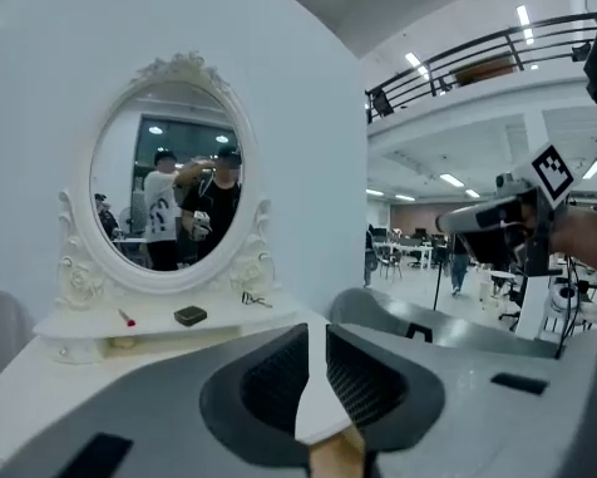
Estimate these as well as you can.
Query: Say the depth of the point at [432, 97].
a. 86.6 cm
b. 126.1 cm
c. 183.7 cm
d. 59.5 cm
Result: c. 183.7 cm
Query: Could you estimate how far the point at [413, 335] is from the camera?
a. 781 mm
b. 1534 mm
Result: a. 781 mm
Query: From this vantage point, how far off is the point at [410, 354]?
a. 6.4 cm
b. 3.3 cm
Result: a. 6.4 cm
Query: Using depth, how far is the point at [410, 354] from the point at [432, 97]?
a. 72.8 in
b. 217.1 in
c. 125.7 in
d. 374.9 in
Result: c. 125.7 in
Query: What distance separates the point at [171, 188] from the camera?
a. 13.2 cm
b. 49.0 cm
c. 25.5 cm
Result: b. 49.0 cm
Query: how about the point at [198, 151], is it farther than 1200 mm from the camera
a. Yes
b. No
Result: b. No
